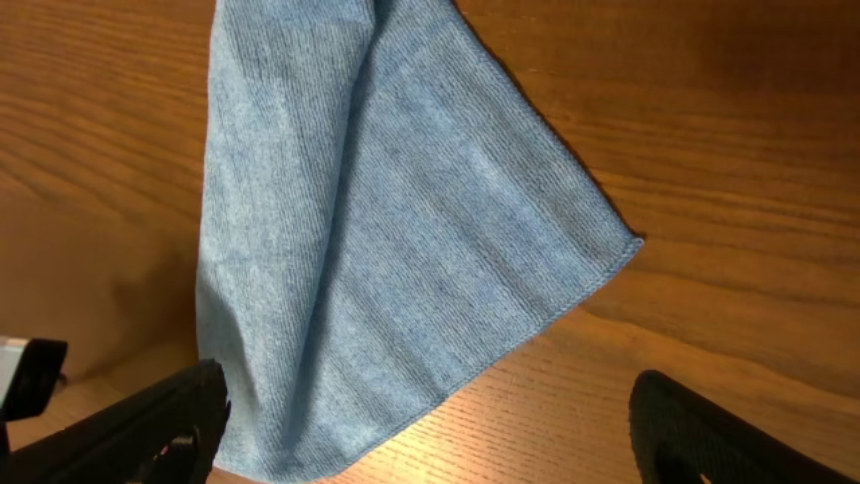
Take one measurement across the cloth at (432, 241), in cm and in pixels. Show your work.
Real span ≈ 24.3 cm
Endpoints: (200, 241), (638, 241)
Apparent span = 638 - 200 = 438 px
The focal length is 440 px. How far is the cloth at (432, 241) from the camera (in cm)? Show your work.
Depth = focal length * real span / apparent span = 440 * 24.3 / 438 = 24.4 cm
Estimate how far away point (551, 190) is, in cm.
20.8
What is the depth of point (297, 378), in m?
0.261
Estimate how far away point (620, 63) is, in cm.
19.5
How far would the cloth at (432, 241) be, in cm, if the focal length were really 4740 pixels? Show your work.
Depth = focal length * real span / apparent span = 4740 * 24.3 / 438 = 263.0 cm
